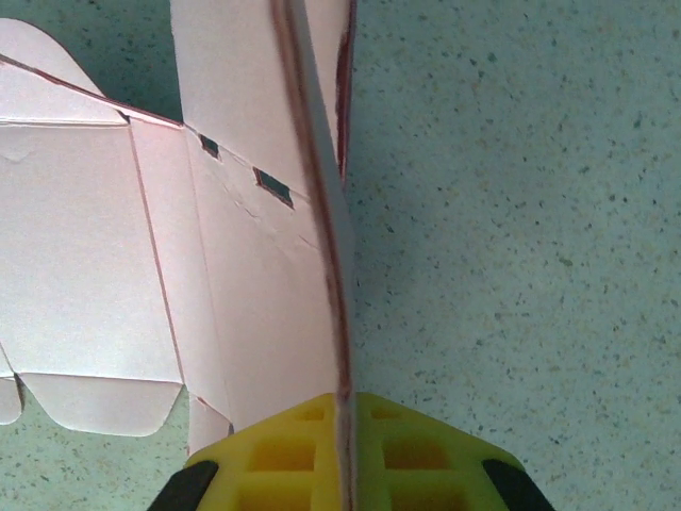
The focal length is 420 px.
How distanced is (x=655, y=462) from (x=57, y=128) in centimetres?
36.3

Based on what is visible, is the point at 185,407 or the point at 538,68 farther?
the point at 185,407

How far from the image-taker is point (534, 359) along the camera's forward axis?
22.5 cm

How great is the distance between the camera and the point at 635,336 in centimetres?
22.0

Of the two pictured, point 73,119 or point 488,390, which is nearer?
point 73,119

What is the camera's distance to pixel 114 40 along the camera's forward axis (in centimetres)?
20.8

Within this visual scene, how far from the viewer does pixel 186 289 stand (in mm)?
220

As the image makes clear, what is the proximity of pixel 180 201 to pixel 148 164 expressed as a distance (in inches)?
0.93

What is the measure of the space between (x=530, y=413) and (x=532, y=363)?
0.030 meters

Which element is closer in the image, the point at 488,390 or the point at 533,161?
the point at 533,161

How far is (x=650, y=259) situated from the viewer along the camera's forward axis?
0.212 metres

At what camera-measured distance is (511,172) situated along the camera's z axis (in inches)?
8.22

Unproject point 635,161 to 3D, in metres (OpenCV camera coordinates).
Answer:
(0.146, -0.049, 0.204)

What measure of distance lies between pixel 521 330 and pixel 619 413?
7.4 cm

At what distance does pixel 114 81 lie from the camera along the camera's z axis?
0.211 m

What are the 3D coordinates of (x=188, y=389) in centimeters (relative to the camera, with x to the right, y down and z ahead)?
(-8.8, 7.5, 23.9)

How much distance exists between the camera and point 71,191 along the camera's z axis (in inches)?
8.28
